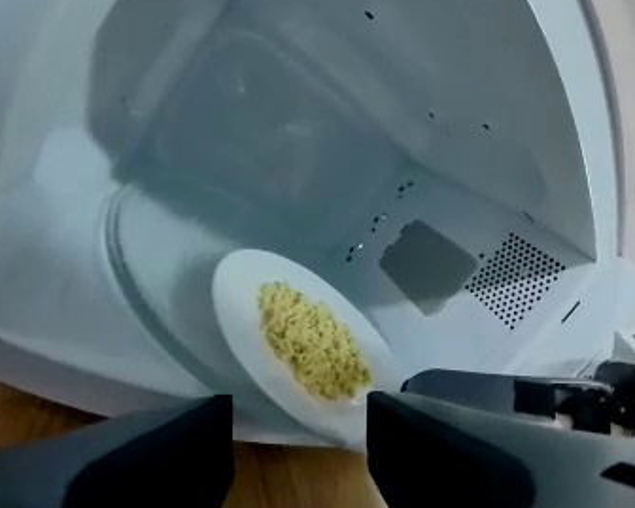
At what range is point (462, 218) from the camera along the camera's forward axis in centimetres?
27.6

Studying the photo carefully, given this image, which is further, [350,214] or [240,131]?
[350,214]

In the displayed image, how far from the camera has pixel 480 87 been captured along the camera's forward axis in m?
0.160

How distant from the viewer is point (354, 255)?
1.228ft

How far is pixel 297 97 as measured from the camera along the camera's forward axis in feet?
0.952

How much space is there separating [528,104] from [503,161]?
6.6 centimetres

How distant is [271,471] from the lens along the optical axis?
14.1 cm

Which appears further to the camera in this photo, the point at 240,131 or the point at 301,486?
the point at 240,131

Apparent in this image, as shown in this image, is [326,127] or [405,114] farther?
[326,127]

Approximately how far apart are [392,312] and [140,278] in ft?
0.790

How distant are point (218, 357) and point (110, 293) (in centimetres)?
5.6

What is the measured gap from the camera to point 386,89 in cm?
24.3

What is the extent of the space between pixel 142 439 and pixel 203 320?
0.273 feet

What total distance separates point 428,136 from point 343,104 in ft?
0.333

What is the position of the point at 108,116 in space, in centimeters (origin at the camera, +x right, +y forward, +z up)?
(-14.6, 16.1, 9.9)

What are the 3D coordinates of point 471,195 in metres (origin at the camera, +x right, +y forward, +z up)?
(0.159, 0.276, 0.060)

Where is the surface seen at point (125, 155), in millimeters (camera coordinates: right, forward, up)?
(-165, 210, 87)

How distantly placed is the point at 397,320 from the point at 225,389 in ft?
0.681

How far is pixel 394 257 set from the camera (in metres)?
0.323

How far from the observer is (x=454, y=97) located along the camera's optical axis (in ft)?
0.623

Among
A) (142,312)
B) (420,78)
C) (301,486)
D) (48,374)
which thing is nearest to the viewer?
(48,374)

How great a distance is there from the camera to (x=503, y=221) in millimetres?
237

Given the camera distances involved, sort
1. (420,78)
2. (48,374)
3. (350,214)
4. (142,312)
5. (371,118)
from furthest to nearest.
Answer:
(350,214) > (371,118) > (420,78) > (142,312) > (48,374)
